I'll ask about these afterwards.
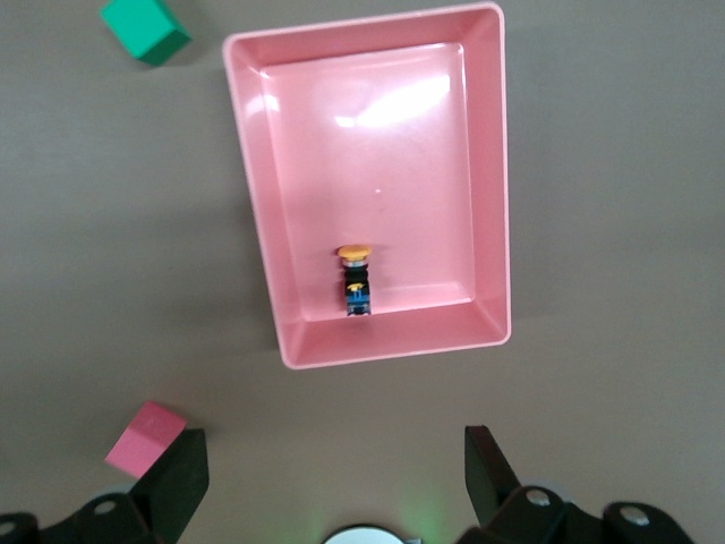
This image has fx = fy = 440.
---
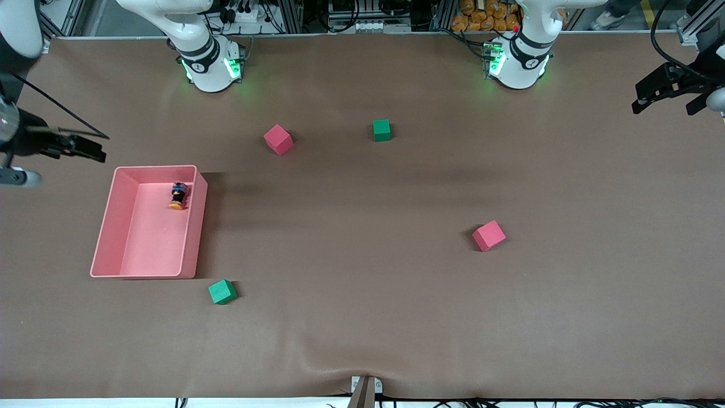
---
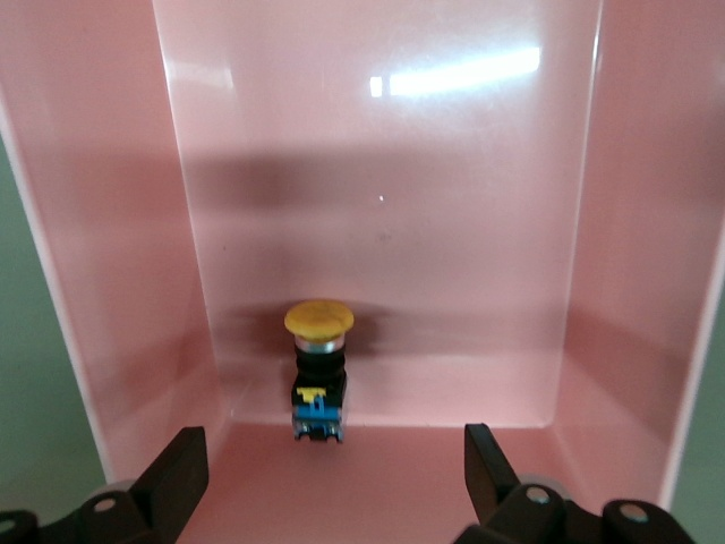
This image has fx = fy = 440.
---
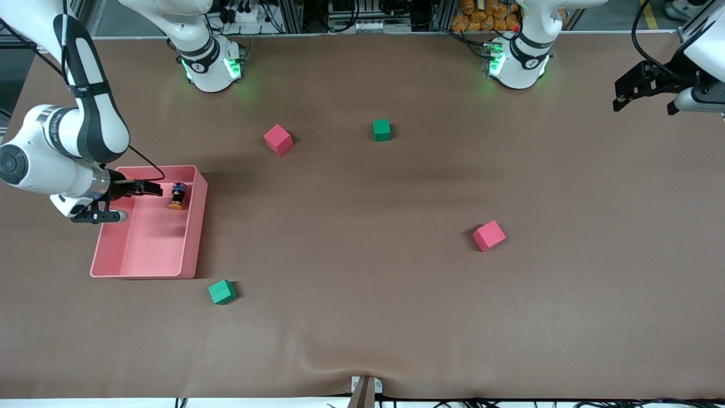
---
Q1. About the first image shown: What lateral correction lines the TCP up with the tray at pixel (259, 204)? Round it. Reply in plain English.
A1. Centering the tool tip on the tray at pixel (259, 204) calls for a sideways translation of 9 centimetres left.

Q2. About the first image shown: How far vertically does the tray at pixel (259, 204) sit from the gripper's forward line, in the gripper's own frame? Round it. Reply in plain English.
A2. Measured in the wrist cam image, the tray at pixel (259, 204)'s vertical distance from the end effector's aim line is 10 centimetres up.

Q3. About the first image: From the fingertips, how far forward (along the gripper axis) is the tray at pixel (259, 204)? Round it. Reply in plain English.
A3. For the fingertips to be even with the tray at pixel (259, 204), the arm must advance 27 centimetres.

